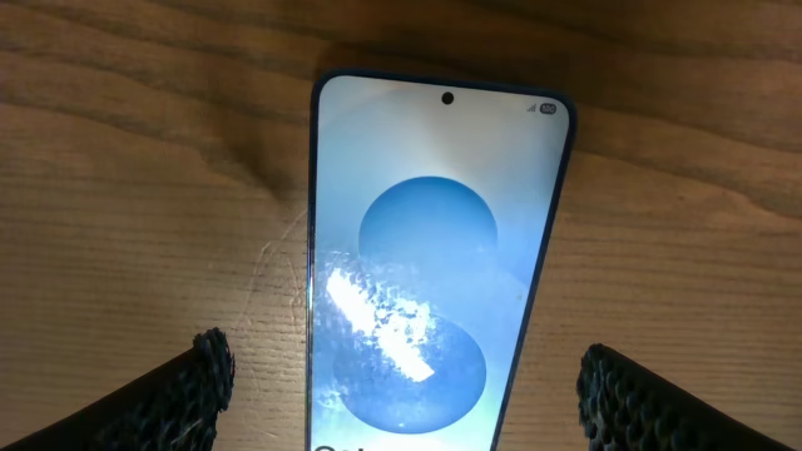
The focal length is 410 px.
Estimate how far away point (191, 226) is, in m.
0.132
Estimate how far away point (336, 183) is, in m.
0.120
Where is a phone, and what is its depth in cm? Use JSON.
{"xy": [439, 158], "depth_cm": 11.8}
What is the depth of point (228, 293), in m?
0.141
